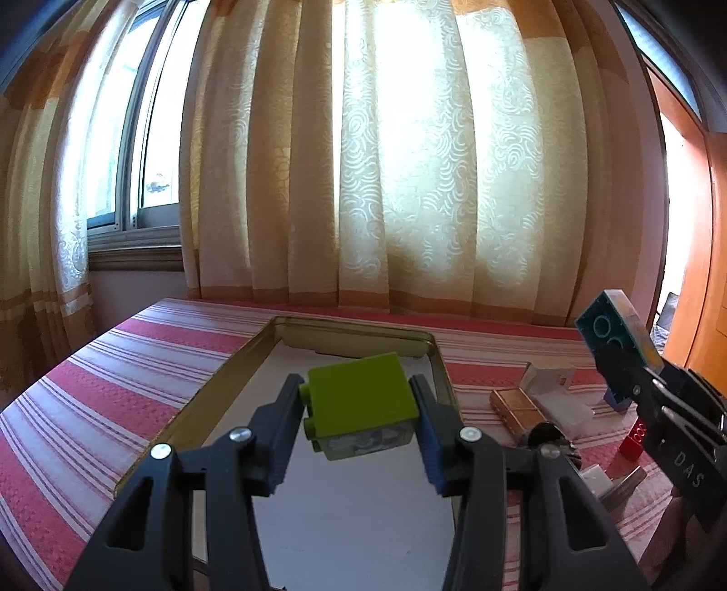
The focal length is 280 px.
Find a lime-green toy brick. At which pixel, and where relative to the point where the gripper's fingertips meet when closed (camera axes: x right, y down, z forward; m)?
[361,400], offset (0.003, -0.002, -0.032)

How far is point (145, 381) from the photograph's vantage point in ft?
0.819

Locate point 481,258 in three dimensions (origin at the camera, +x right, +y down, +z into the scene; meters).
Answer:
(0.239, -0.099, 0.482)

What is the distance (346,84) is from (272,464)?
0.502 meters

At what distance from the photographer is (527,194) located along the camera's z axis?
40.4 centimetres

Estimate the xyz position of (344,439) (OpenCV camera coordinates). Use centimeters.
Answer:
(-0.4, 4.6, 9.2)

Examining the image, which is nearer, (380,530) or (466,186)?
(380,530)

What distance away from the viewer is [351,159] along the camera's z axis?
396 mm

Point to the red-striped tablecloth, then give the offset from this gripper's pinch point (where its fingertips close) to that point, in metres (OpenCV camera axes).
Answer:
(136,364), offset (-0.285, 0.035, 0.145)

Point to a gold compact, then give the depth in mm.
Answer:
(518,409), 236 mm

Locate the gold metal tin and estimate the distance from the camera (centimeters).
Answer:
(214, 387), 20.4 centimeters

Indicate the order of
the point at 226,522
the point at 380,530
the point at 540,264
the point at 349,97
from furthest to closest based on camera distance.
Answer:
the point at 540,264 → the point at 349,97 → the point at 380,530 → the point at 226,522

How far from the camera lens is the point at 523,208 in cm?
41.6

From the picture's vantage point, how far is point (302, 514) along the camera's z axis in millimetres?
142

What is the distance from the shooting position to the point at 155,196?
626 millimetres

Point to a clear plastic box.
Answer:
(555,387)

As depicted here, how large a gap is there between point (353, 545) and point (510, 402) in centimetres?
21.2

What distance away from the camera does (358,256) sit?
47.0 cm

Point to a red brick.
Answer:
[636,439]

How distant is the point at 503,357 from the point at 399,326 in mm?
183

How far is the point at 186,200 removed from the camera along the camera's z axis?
44.7cm

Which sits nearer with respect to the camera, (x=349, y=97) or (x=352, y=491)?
(x=352, y=491)

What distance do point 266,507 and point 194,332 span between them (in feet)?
1.055
